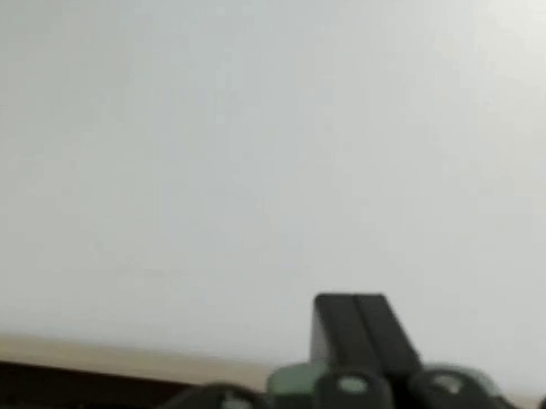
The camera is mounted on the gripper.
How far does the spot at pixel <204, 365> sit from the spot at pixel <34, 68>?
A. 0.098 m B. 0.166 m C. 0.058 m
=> A
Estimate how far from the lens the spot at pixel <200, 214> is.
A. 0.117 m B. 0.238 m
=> B
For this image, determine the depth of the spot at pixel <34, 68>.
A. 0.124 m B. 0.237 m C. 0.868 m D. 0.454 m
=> B
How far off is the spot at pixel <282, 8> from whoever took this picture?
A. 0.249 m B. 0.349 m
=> A
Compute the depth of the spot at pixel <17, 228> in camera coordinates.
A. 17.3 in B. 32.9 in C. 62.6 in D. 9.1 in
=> D
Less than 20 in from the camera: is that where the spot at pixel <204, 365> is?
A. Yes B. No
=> A
